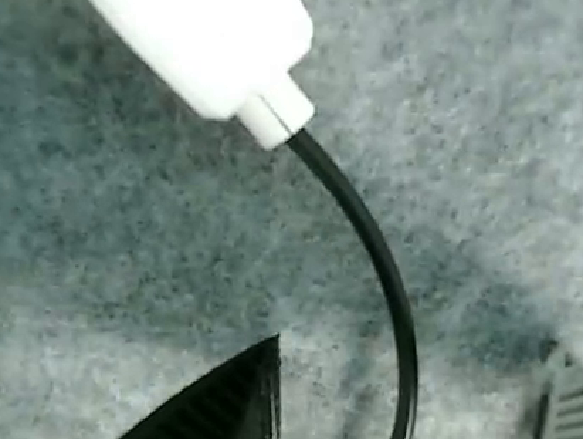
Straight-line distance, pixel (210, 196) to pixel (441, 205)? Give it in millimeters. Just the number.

40

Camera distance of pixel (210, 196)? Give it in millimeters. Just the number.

111

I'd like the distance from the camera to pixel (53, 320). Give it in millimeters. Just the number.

120

